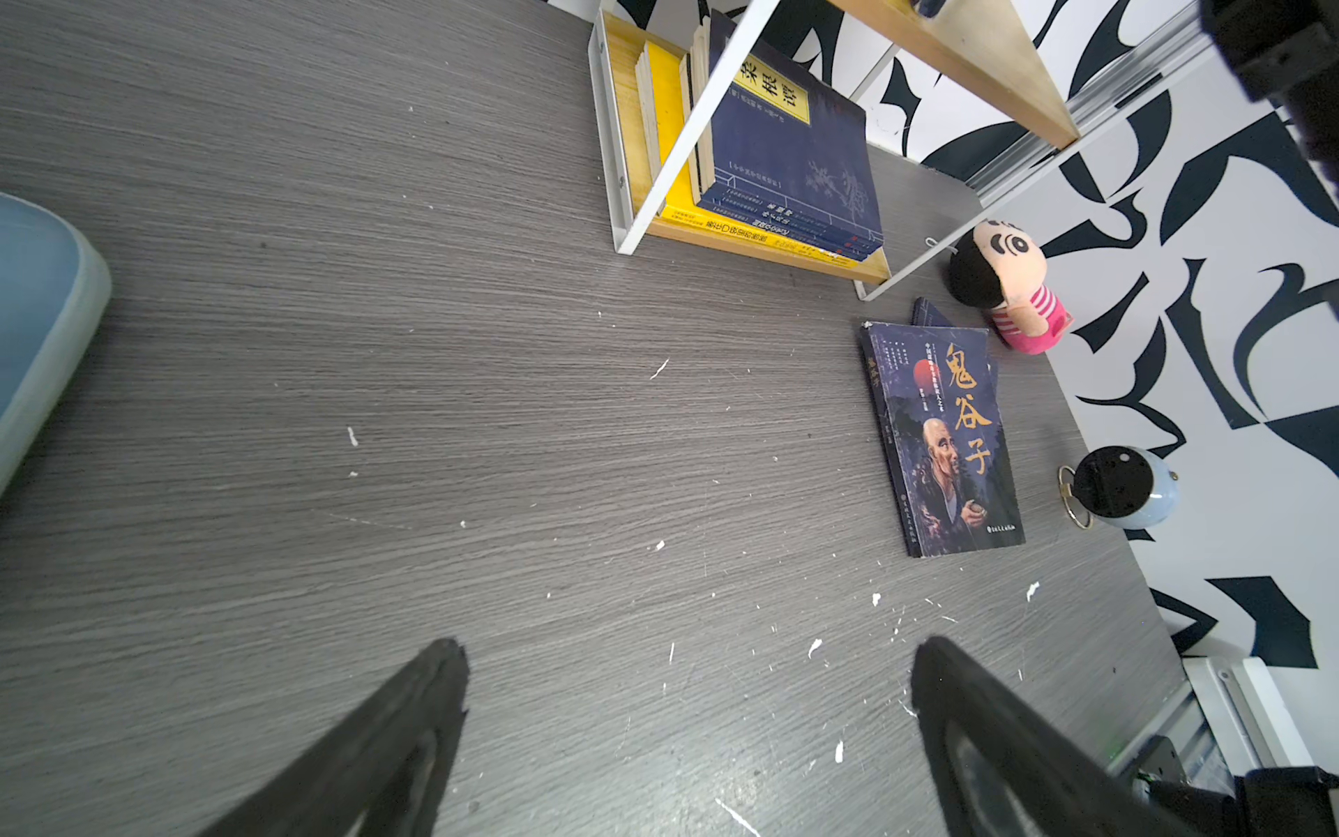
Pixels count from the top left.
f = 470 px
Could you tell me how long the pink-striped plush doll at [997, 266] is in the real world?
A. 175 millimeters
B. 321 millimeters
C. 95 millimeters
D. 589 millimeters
A
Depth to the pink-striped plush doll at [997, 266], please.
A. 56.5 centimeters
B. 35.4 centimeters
A
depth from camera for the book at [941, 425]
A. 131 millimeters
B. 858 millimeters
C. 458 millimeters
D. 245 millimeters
C
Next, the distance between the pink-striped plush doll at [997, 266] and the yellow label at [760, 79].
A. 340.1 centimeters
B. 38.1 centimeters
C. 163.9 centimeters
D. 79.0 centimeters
B
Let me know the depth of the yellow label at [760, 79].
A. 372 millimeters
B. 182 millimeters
A
